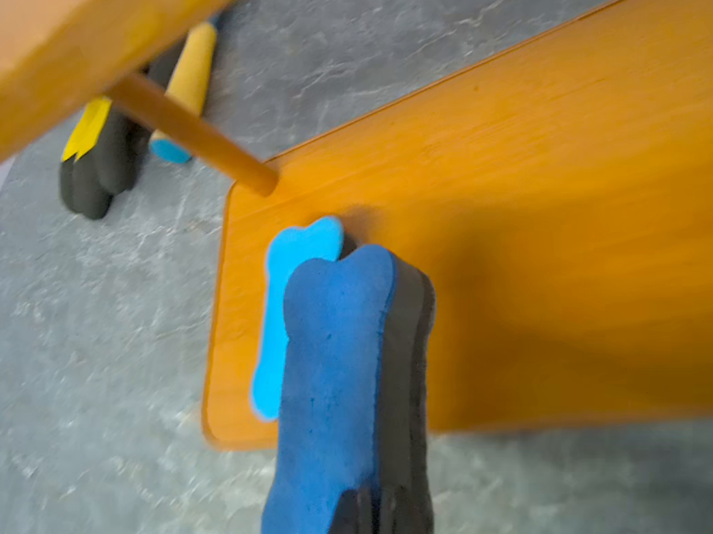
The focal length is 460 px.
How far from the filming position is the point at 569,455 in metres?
0.138

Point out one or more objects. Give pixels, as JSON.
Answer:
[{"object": "blue eraser", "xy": [332, 369]}]

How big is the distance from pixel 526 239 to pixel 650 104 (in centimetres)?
5.9

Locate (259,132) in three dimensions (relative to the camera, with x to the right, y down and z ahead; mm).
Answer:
(-58, -76, 277)

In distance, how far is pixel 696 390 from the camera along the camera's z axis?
12.3 cm

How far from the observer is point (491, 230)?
0.170 meters

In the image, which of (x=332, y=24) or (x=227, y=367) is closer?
(x=227, y=367)

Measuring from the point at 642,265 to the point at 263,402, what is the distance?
0.441 feet

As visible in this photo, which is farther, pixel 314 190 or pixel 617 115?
pixel 314 190

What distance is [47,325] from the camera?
0.350 metres

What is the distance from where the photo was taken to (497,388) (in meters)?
0.150

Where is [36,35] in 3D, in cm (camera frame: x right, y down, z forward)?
(-5.2, -3.5, 7.6)

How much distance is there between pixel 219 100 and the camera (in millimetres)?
314

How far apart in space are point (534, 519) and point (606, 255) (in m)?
0.079

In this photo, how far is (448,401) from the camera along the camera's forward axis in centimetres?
15.8

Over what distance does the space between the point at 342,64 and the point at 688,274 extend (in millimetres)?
194

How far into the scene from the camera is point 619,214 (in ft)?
0.482

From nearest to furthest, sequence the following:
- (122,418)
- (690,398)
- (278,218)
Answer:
(690,398) < (278,218) < (122,418)
